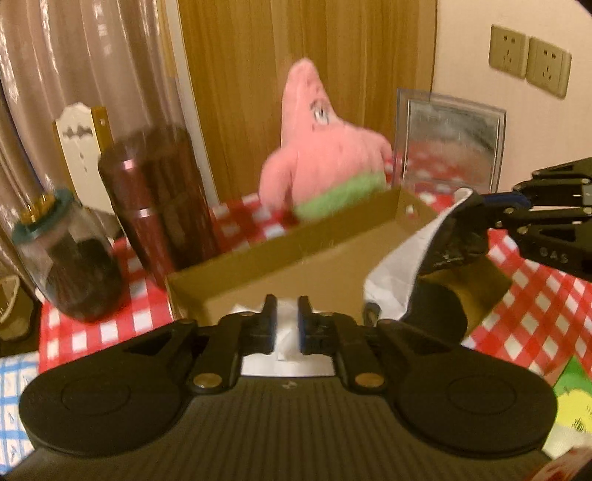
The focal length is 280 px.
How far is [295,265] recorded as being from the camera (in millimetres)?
355

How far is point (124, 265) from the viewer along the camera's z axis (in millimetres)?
371

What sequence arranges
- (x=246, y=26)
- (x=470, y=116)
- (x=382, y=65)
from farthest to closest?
(x=382, y=65) > (x=470, y=116) > (x=246, y=26)

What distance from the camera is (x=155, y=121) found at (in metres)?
1.034

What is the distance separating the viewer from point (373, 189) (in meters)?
0.361

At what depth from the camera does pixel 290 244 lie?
1.088 feet

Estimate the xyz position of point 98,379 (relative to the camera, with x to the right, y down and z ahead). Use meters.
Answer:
(-0.048, 0.037, 0.050)

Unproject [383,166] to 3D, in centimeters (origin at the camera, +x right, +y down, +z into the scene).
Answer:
(14.0, -10.1, 38.7)

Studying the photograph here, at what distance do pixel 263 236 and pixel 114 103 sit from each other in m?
1.021

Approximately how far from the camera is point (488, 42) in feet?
1.031

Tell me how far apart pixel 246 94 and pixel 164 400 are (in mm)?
403

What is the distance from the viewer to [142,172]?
0.234m

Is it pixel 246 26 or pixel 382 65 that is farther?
pixel 382 65

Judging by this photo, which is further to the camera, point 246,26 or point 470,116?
point 470,116

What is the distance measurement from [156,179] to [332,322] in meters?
0.226

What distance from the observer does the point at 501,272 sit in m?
0.241

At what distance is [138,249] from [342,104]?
398 mm

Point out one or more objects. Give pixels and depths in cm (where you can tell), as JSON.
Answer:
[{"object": "pink star plush", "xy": [326, 148], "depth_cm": 33.1}, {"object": "open cardboard box", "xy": [281, 255], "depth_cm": 33.6}, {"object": "glass jar", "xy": [67, 259]}, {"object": "black-and-white cloth", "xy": [403, 281]}, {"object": "dark red flask", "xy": [159, 200], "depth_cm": 25.9}, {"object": "clear framed panel", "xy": [451, 144]}]
